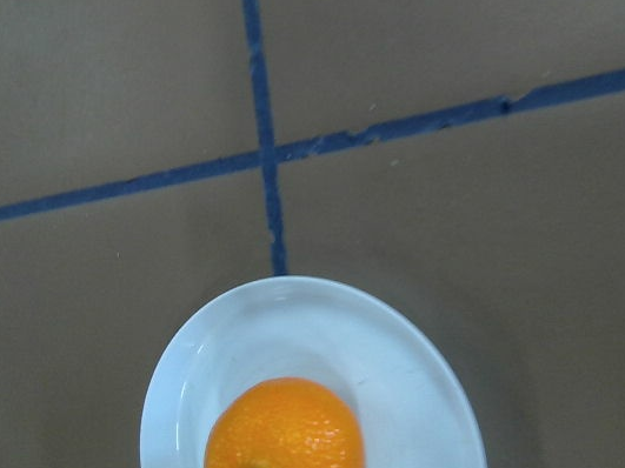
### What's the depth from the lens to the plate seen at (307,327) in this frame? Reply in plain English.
The scene depth at the plate seen at (307,327) is 29.3 centimeters.

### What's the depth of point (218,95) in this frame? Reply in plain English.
The scene depth at point (218,95) is 32.3 centimeters.

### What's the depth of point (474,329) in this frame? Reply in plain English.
The scene depth at point (474,329) is 26.3 centimeters.

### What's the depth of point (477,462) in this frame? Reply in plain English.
The scene depth at point (477,462) is 24.9 centimeters.

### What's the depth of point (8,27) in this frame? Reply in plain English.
The scene depth at point (8,27) is 39.3 centimeters.

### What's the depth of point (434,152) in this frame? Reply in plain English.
The scene depth at point (434,152) is 27.3 centimeters.

